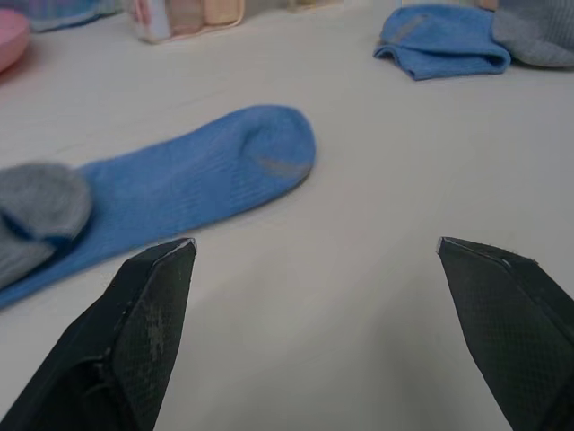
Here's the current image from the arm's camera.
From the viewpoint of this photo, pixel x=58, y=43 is 40.1cm away.
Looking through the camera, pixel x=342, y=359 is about 11.8cm away.
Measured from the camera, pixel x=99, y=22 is 45.4cm away.
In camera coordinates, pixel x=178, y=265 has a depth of 8.8cm.
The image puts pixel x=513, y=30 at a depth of 29.8cm.
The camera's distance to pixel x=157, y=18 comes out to 35.4cm.
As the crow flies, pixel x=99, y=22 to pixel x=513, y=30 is 47.2cm.
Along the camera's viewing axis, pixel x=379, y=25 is 38.1cm out.
